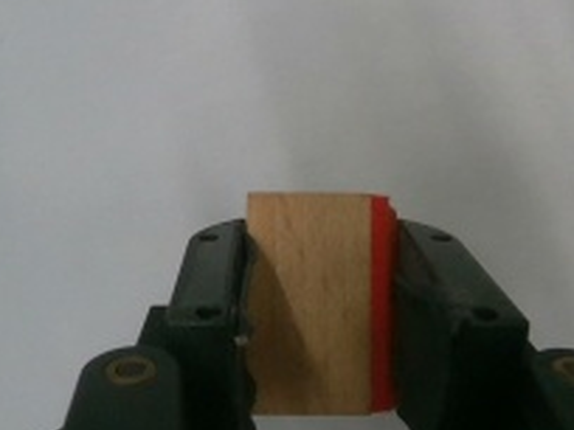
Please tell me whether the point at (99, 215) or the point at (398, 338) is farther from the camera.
The point at (99, 215).
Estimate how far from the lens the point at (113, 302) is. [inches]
6 inches.
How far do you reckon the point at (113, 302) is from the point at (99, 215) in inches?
1 inch.
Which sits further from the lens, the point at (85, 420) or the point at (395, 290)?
The point at (395, 290).
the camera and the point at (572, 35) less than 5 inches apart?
No.
